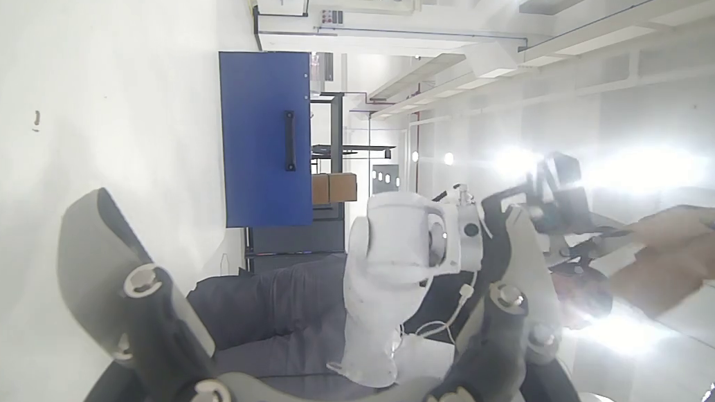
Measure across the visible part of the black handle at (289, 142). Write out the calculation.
Physical size ≈ 13.7 cm
Edges: (289, 110), (290, 171)
Apparent size = sqrt((290 - 289)^2 + (171 - 110)^2) = 61 px
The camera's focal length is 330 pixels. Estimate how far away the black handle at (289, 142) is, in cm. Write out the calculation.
Depth = focal length * physical size / apparent size = 330 * 13.7 / 61 = 74.1 cm
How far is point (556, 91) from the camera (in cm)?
525.0
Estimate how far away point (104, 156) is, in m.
0.237
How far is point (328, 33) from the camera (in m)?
5.802
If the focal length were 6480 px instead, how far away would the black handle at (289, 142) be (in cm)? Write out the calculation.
Depth = focal length * physical size / apparent size = 6480 * 13.7 / 61 = 1455.3 cm
